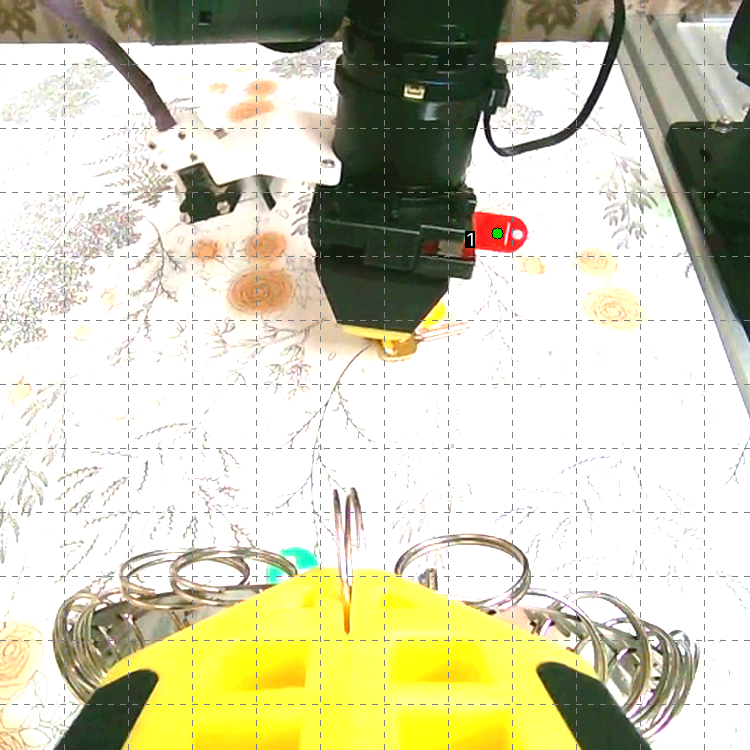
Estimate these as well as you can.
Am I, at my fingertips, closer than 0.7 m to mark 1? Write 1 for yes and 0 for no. 1
